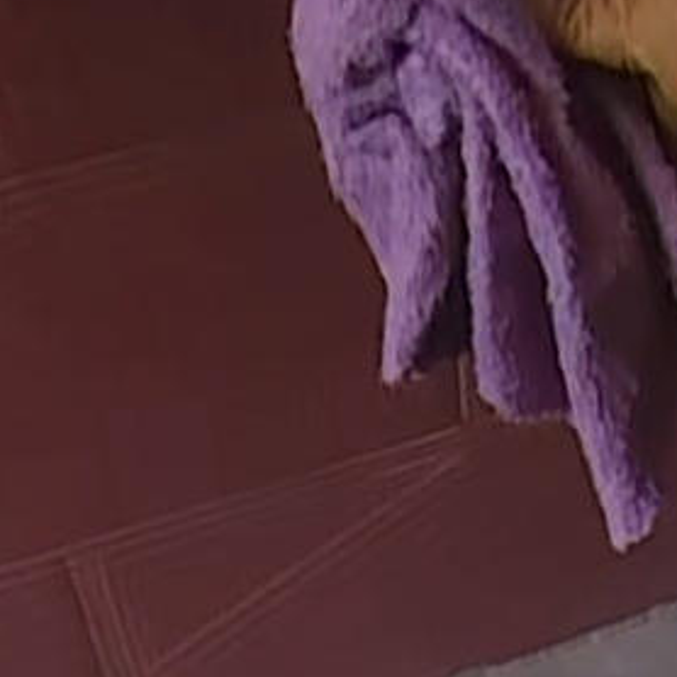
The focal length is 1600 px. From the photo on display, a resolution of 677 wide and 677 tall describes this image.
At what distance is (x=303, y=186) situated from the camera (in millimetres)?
731

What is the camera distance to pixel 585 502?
87.8 centimetres

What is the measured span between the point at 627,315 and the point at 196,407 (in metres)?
0.385

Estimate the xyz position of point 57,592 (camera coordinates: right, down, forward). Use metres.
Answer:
(-0.136, 0.124, 0.790)

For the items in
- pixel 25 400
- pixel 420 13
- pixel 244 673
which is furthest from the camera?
pixel 244 673

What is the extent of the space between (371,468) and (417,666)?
15.6cm

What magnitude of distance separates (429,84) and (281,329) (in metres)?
0.373

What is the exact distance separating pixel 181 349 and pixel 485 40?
376 millimetres

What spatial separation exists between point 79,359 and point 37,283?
0.060 metres

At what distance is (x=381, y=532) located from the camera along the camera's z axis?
33.01 inches

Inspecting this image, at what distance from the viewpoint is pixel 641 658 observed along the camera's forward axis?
0.930 m

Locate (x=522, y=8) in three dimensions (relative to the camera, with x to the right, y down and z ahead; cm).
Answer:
(4.9, -8.8, 43.1)

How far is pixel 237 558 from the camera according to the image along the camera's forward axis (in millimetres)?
815

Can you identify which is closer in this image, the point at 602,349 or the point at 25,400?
the point at 602,349

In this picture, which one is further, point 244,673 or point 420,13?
point 244,673

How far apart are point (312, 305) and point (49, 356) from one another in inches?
5.26

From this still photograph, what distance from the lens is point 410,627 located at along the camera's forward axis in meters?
0.890

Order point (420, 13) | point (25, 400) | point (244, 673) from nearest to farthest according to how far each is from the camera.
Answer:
point (420, 13)
point (25, 400)
point (244, 673)

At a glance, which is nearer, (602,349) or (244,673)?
(602,349)

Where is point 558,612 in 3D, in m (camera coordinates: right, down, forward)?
(0.128, 0.160, 0.921)

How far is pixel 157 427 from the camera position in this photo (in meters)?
0.803

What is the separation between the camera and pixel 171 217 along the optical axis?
2.312 feet

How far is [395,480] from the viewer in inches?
32.41
